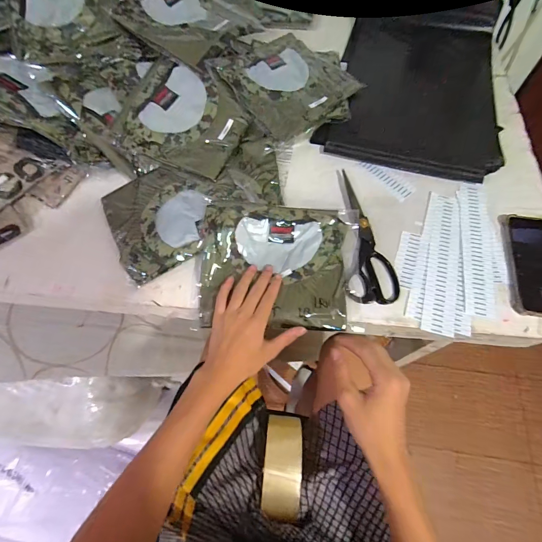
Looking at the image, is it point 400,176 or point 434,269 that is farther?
point 400,176

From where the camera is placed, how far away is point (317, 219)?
0.51 m

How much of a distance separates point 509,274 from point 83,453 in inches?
45.43

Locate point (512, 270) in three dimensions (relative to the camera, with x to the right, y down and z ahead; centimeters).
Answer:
(35.7, 0.0, 46.8)

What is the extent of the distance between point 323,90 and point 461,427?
49.47 inches

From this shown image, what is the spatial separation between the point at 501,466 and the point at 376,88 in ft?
4.26

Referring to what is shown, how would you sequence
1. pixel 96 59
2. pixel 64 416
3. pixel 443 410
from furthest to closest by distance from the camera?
1. pixel 443 410
2. pixel 64 416
3. pixel 96 59

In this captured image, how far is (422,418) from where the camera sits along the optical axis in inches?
48.48

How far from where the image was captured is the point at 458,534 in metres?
1.10

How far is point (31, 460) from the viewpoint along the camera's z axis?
0.95m

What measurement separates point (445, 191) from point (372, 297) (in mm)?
243

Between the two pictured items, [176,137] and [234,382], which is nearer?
[234,382]

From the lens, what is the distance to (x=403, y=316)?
1.495 ft

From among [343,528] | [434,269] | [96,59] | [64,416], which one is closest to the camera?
[343,528]

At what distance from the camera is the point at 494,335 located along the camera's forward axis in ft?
1.43

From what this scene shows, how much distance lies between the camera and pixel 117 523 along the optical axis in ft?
1.03

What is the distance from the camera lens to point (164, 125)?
534mm

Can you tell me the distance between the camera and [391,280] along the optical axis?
0.47 metres

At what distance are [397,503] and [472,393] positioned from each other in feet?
3.60

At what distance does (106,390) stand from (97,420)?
0.09 meters

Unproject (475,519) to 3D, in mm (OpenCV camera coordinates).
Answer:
(708, 859, 1095)

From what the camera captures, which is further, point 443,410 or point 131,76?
point 443,410

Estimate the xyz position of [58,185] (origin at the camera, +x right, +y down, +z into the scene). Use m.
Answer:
(-0.377, -0.152, 0.562)
